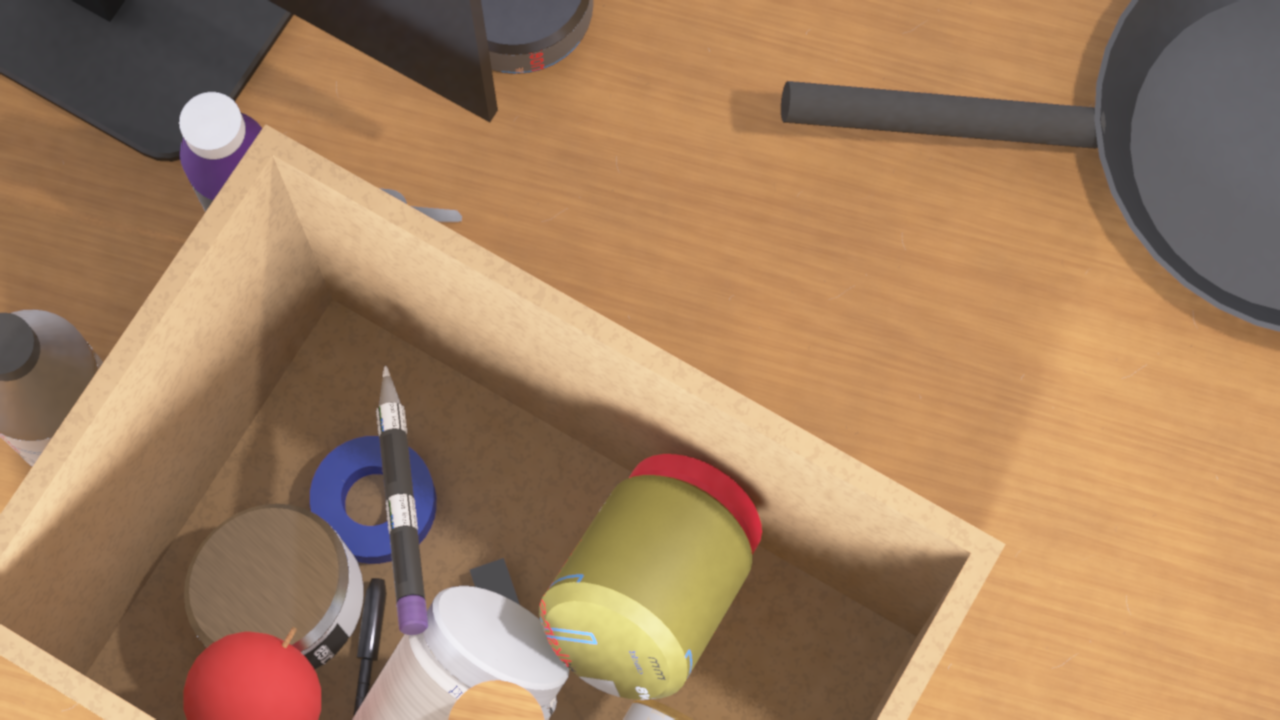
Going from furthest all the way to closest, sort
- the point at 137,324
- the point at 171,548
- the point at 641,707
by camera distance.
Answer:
the point at 171,548 → the point at 641,707 → the point at 137,324

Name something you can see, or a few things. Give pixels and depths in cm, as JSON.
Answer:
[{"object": "can", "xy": [276, 581], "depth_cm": 119.4}, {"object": "plug", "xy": [370, 636], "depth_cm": 123.5}]

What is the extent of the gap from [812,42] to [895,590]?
0.333 metres

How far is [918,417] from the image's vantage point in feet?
4.202

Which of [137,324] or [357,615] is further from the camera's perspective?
[357,615]

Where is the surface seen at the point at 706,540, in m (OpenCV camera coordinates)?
(0.031, 0.083, 1.107)

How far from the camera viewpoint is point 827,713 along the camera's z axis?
1235mm

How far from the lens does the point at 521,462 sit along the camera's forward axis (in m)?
1.271

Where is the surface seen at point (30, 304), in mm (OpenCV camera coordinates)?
(-328, -30, 1299)

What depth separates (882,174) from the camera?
4.327ft

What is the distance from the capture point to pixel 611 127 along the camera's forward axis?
132.7 cm

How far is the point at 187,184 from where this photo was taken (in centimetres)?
131.8

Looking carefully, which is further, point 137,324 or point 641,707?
point 641,707

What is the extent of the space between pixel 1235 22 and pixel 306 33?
516mm

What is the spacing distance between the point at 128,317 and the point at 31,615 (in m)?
0.231

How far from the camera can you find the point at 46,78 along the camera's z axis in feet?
4.346

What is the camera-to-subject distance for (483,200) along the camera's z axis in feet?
4.315

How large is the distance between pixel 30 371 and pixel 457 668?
249 mm
